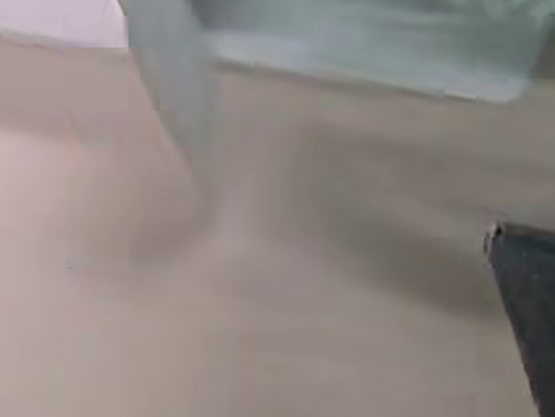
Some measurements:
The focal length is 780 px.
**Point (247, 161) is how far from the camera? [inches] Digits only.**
8.0

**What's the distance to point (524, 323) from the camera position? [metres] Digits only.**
0.098

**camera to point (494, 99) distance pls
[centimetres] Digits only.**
19.0

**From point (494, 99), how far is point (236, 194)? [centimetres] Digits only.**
6.6

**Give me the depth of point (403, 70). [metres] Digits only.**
0.205

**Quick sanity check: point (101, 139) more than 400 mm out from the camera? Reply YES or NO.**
NO

